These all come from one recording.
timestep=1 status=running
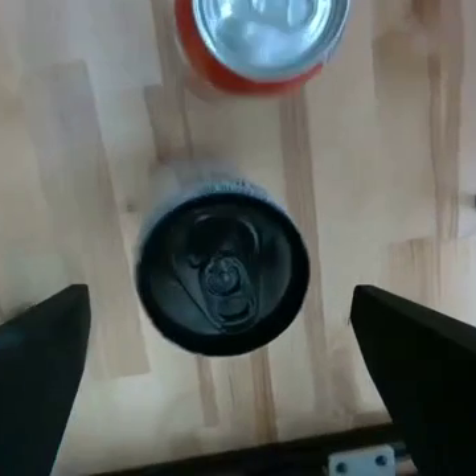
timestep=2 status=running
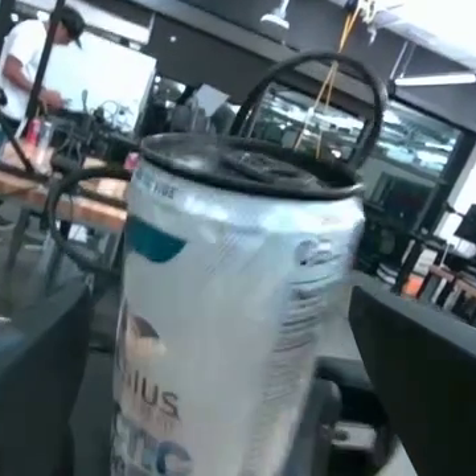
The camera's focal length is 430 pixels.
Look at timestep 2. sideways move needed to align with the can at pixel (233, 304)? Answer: That's 0.1 cm left.
